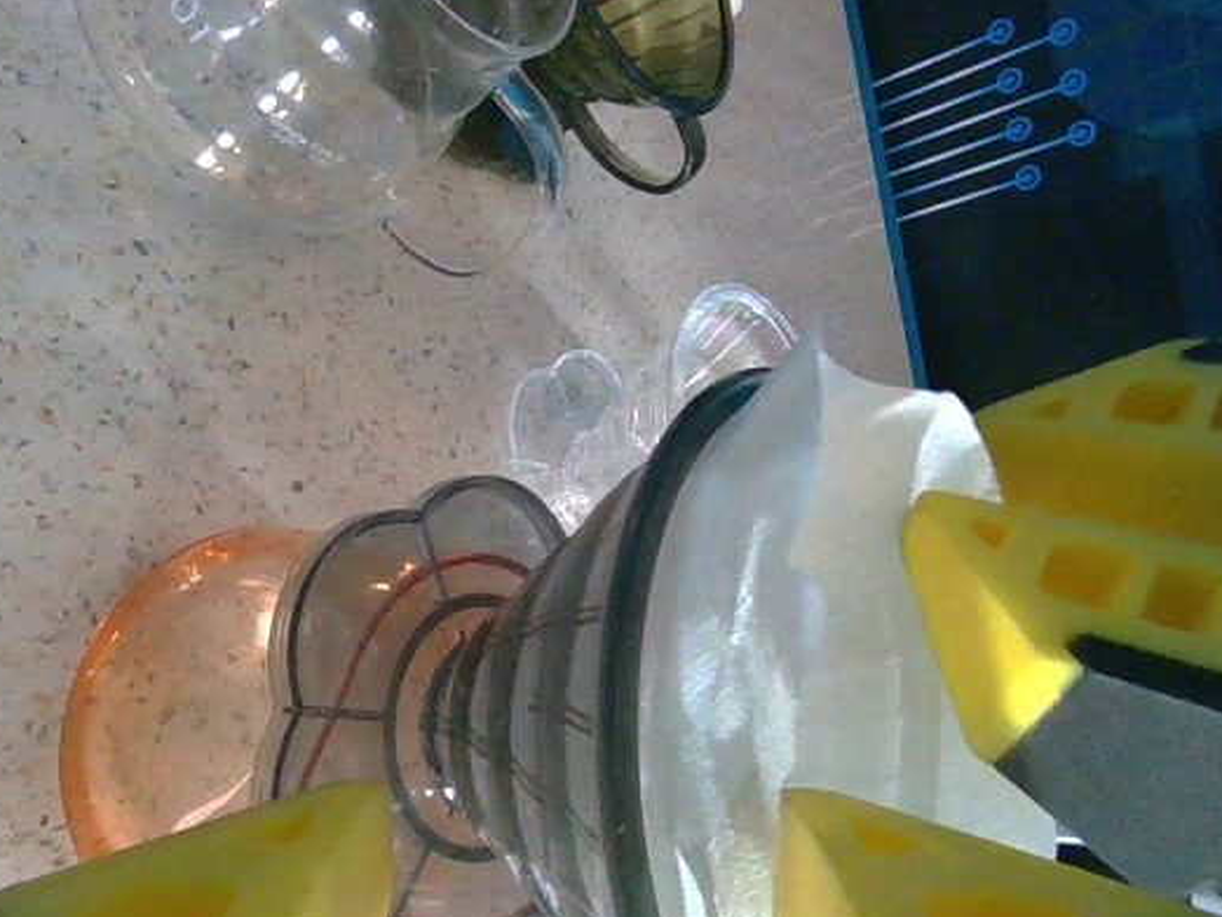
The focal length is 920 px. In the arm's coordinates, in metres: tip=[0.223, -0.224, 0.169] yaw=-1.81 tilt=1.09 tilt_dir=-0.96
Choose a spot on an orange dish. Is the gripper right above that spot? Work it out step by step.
Orange dish: pixel (167, 685)
Spot straight below the gripper: (577, 833)
Error right in the image ≈ 0.036 m (as if seen from straight overhead; perspective puts the point's pixel left of the landing spot)
Error up in the image ≈ 0.021 m
Image right, in the arm's axes = (cos(yaw), sin(yaw)) = (cos(-1.81), sin(-1.81)) = (-0.237, -0.972)
Image up, in the arm's axes = (-sin(yaw), cos(yaw)) = (0.972, -0.237)
Move = error right * image right + error up * image up = 0.036 * (-0.237, -0.972) + 0.021 * (0.972, -0.237) = (0.012, -0.040) m
Target = tip + move = (0.223, -0.224) + (0.012, -0.040) = (0.235, -0.264) m
Length of the move = sqrt(0.012^2 + (-0.040)^2) = 0.042 m
Lined up (within 0.02 m)? 0.042 >= 0.02, so no
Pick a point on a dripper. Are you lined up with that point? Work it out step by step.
Dripper: pixel (542, 711)
Spot straight below the gripper: (577, 833)
Error right in the image ≈ 0.010 m (as if seen from straight overhead; perspective puts the point's pixel left of the landing spot)
Error up in the image ≈ 0.013 m
Image right, in the arm's axes = (cos(yaw), sin(yaw)) = (cos(-1.81), sin(-1.81)) = (-0.237, -0.972)
Image up, in the arm's axes = (-sin(yaw), cos(yaw)) = (0.972, -0.237)
Move = error right * image right + error up * image up = 0.010 * (-0.237, -0.972) + 0.013 * (0.972, -0.237) = (0.010, -0.013) m
Target = tip + move = (0.223, -0.224) + (0.010, -0.013) = (0.233, -0.237) m
Length of the move = sqrt(0.010^2 + (-0.013)^2) = 0.016 m
Lined up (within 0.02 m)? 0.016 < 0.02, so yes
